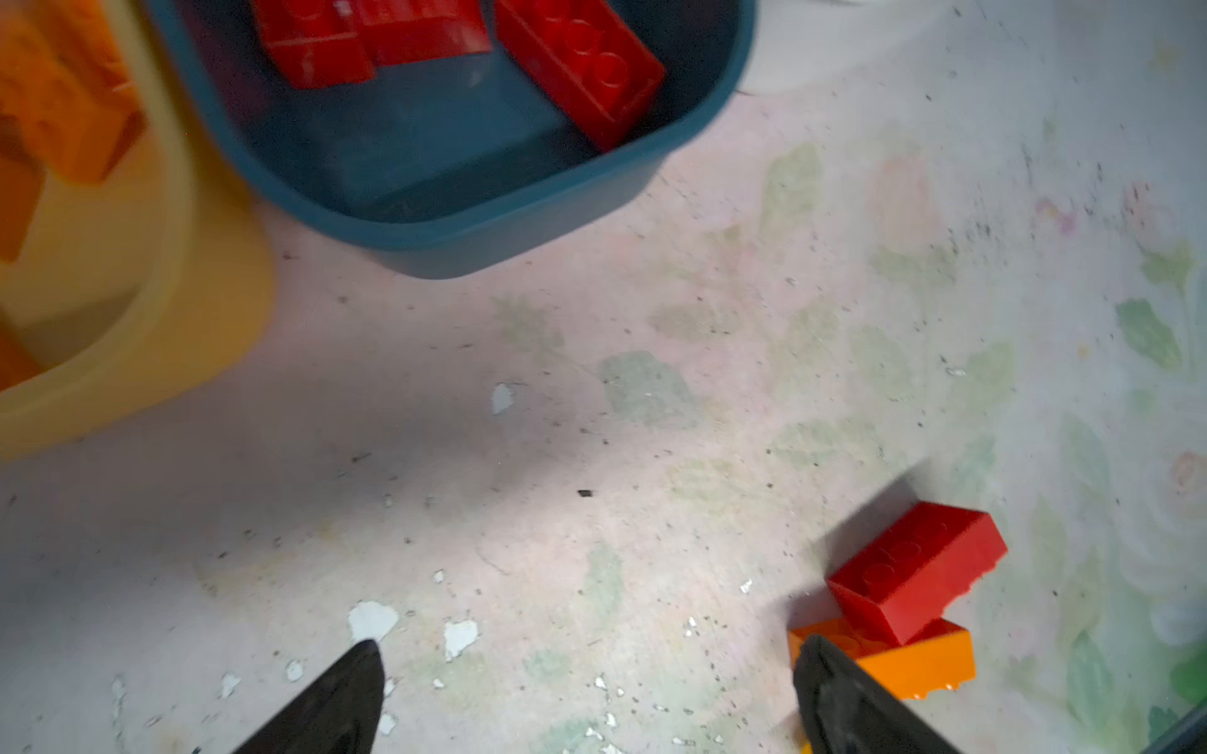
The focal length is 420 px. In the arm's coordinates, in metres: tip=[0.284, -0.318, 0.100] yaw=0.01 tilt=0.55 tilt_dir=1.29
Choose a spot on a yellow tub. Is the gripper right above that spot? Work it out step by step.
Yellow tub: pixel (107, 260)
Spot straight below the gripper: (549, 547)
Gap right in the picture ≈ -0.161 m
Gap up in the picture ≈ 0.105 m
Picture right, in the arm's axes = (cos(yaw), sin(yaw)) = (cos(0.01), sin(0.01)) = (1.000, 0.010)
Picture up, in the arm's axes = (-sin(yaw), cos(yaw)) = (-0.010, 1.000)
Move = gap right × picture right + gap up × picture up = -0.161 × (1.000, 0.010) + 0.105 × (-0.010, 1.000) = (-0.162, 0.103) m
New position = tip + move = (0.284, -0.318) + (-0.162, 0.103) = (0.122, -0.215) m
Distance to move = √((-0.162)² + 0.103²) = 0.192 m
Lined up (within 0.02 m)? 0.192 ≥ 0.02, so no
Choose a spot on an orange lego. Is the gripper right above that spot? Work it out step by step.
Orange lego: pixel (924, 666)
Spot straight below the gripper: (549, 547)
Gap right in the picture ≈ 0.152 m
Gap up in the picture ≈ -0.044 m
Picture right, in the arm's axes = (cos(yaw), sin(yaw)) = (cos(0.01), sin(0.01)) = (1.000, 0.010)
Picture up, in the arm's axes = (-sin(yaw), cos(yaw)) = (-0.010, 1.000)
Move = gap right × picture right + gap up × picture up = 0.152 × (1.000, 0.010) + (-0.044) × (-0.010, 1.000) = (0.152, -0.042) m
New position = tip + move = (0.284, -0.318) + (0.152, -0.042) = (0.436, -0.360) m
Distance to move = √(0.152² + (-0.042)²) = 0.158 m
Lined up (within 0.02 m)? 0.158 ≥ 0.02, so no
